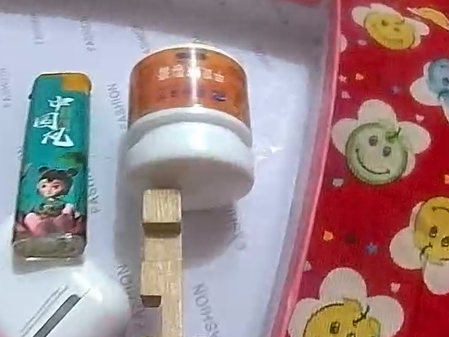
Operator: Would shoving the green lighter at (56,177) rightward bring it closer to the middle of the picture?
1) no 2) yes
Robot: 2
Operator: If I flick the green lighter at (56,177) sideways toward whichever left-or-right border of the image is farthest, does it go right or left?
1) right 2) left
Robot: 1
Operator: The earbud case at (45,317) would end up on which side, right or left, if the picture were turned through 360°?
1) right 2) left
Robot: 2
Operator: A curtain is lowered over the photo from its top edge. Which of the wooden stick at (161,301) or the orange-labelled jar at (190,126) gets covered first?
1) the orange-labelled jar 2) the wooden stick
Robot: 1
